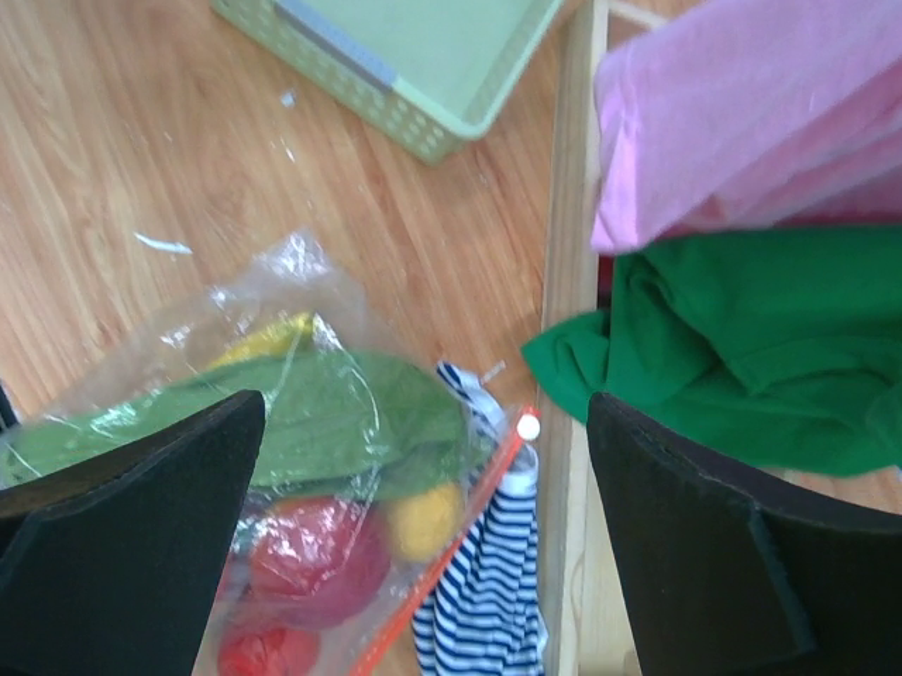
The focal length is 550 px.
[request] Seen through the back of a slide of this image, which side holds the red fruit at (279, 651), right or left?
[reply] right
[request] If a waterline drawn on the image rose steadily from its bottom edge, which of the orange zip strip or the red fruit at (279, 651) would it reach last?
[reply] the orange zip strip
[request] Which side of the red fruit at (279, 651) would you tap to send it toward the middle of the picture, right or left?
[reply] left
